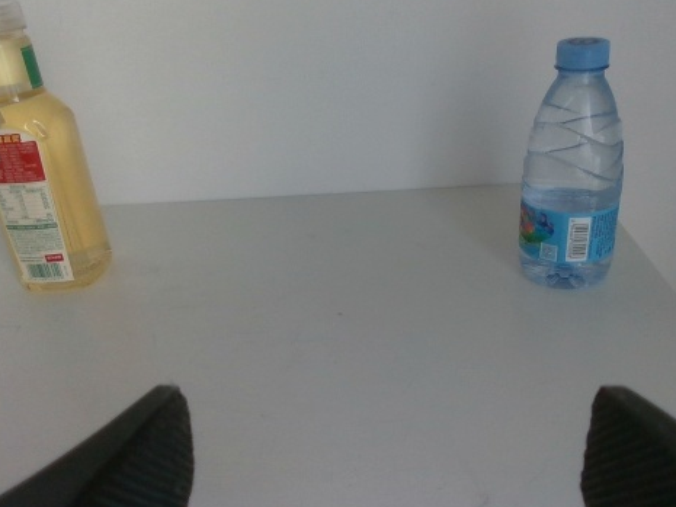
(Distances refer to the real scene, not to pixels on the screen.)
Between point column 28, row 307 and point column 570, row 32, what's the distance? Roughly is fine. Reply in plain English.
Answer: About 0.49 metres apart.
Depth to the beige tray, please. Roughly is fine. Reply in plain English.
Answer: The camera can't see the beige tray from here.
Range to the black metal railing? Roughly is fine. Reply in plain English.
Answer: I can't answer that: there isn't a black metal railing in the photo.
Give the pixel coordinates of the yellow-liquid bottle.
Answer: column 32, row 153
